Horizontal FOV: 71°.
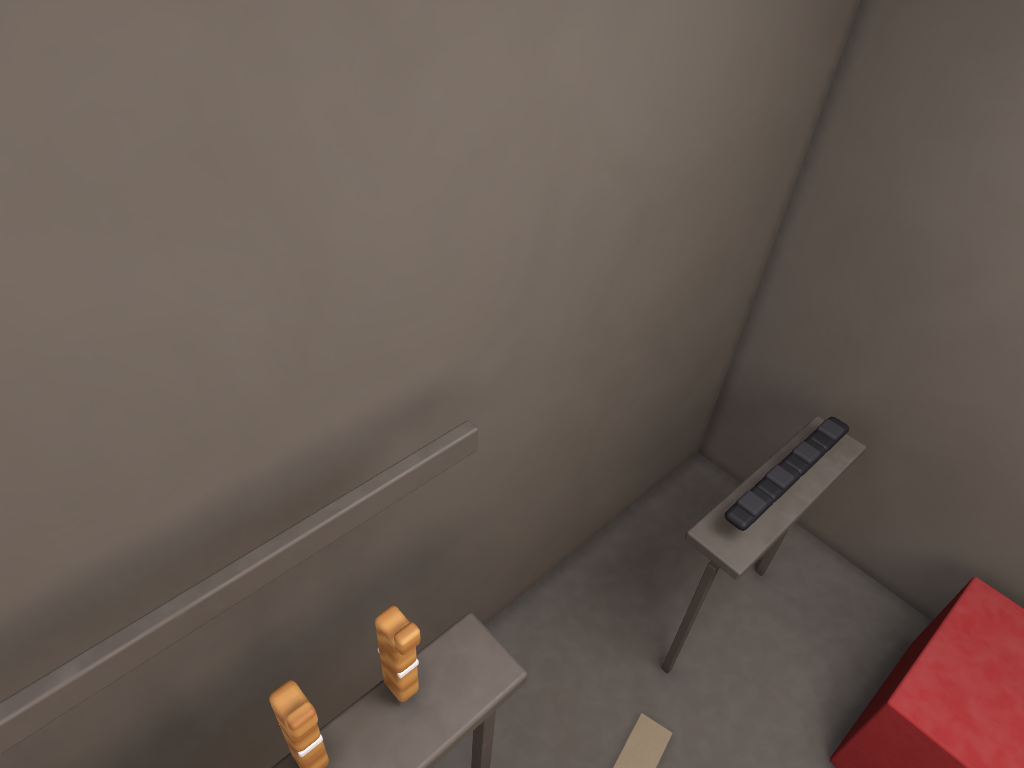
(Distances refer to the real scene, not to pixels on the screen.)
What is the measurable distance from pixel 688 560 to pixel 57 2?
2.053m

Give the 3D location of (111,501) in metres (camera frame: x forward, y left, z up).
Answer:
(0.892, 0.497, -0.146)

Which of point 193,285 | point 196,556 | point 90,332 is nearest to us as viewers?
point 90,332

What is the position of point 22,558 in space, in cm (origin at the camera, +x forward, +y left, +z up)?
(84.8, 57.7, -20.6)

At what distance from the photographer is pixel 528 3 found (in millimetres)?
917

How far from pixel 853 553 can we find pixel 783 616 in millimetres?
329

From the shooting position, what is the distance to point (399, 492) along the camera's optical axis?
0.974m

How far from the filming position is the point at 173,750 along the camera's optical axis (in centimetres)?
128.7

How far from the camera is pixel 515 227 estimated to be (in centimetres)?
114.6

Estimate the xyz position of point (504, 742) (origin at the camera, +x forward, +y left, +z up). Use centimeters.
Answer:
(179.6, 1.9, -89.5)

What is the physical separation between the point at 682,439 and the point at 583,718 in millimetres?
914

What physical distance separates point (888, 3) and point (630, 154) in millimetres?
736

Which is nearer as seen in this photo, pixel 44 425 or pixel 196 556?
pixel 44 425

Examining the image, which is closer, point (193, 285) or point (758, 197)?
point (193, 285)

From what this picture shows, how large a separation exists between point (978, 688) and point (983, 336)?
78.7cm

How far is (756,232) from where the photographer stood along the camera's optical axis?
182.7cm

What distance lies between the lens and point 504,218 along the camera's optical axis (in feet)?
3.659

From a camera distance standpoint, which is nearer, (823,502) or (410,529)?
(410,529)

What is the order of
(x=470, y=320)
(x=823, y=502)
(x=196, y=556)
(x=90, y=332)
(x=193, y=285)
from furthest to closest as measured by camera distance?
1. (x=823, y=502)
2. (x=470, y=320)
3. (x=196, y=556)
4. (x=193, y=285)
5. (x=90, y=332)

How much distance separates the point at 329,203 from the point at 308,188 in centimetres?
3.7

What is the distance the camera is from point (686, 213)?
1515mm

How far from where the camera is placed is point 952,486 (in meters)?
1.871

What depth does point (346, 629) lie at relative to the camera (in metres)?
1.483
